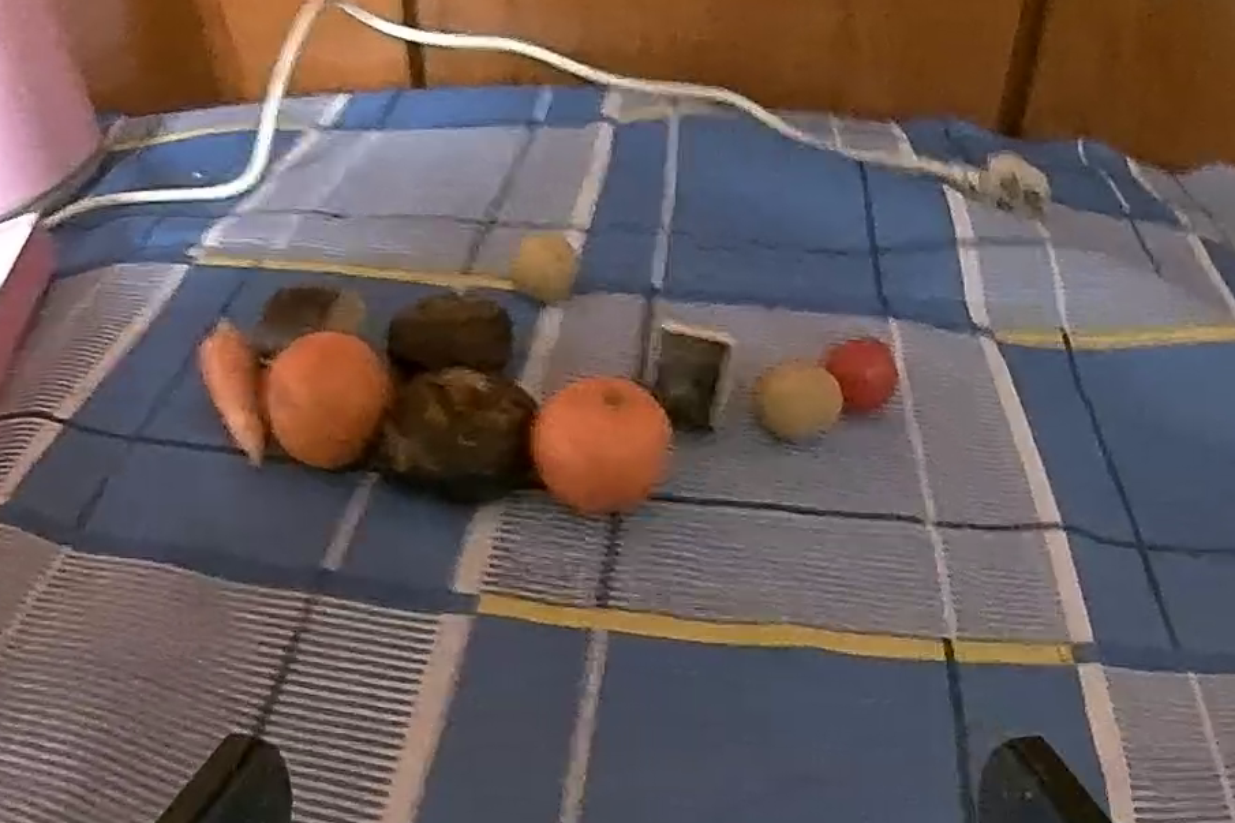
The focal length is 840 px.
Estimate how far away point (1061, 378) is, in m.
0.296
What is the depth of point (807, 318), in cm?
31.5
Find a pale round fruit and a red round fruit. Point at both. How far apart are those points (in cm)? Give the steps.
Pale round fruit: pixel (798, 397), depth ~ 25.6 cm
Red round fruit: pixel (867, 373), depth ~ 26.7 cm
Difference across the image ~ 2.8 cm
Depth difference = 26.7 - 25.6 = 1.1 cm
Total distance = sqrt(difference across the image**2 + depth difference**2) = sqrt(2.8**2 + 1.1**2) = 3.0 cm
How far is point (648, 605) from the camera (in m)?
0.221
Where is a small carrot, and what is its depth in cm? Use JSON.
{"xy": [223, 361], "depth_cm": 26.4}
